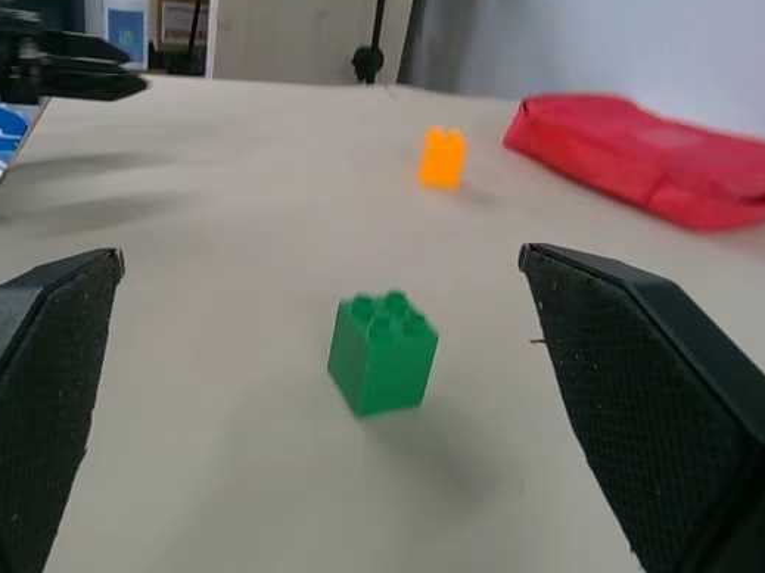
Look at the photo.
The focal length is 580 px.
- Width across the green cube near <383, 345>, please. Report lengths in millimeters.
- Around 42 mm.
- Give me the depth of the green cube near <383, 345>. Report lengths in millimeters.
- Around 227 mm.
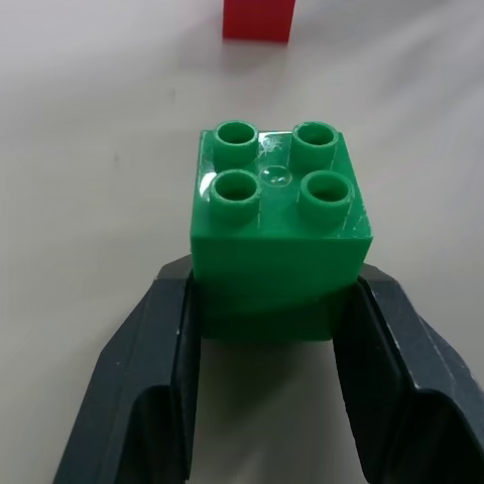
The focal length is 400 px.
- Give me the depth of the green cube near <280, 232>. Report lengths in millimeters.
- Around 71 mm.
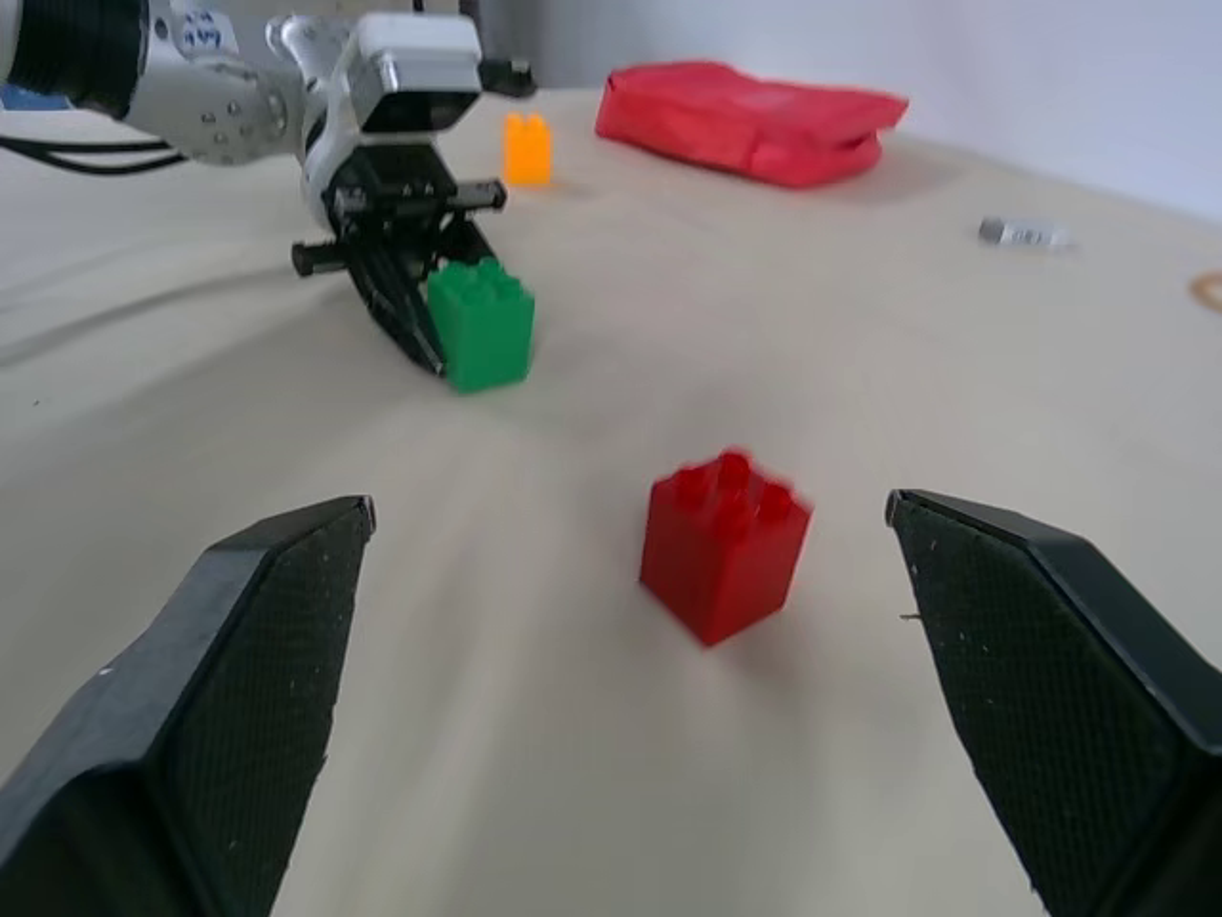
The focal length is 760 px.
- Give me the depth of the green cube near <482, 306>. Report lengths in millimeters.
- Around 289 mm.
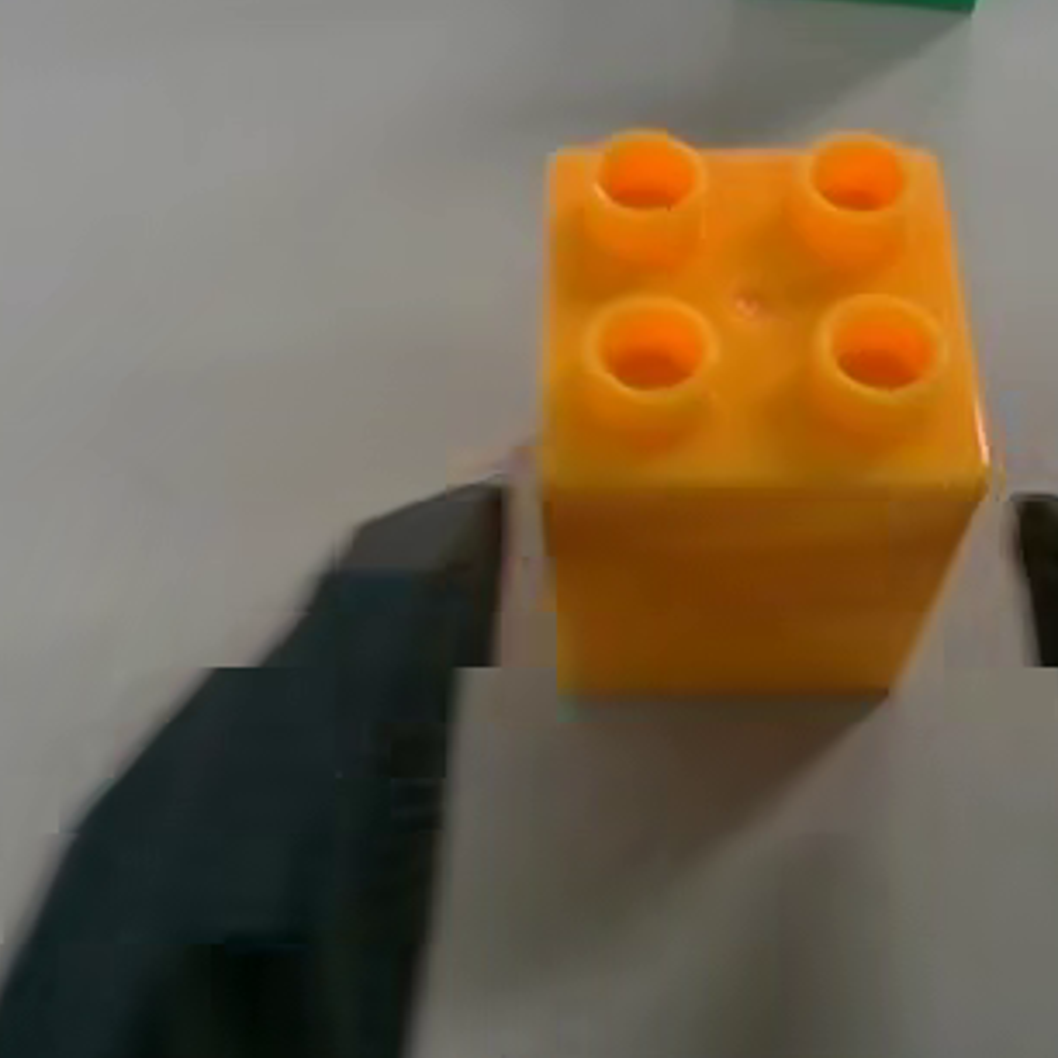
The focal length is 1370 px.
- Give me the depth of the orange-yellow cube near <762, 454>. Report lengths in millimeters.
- Around 98 mm.
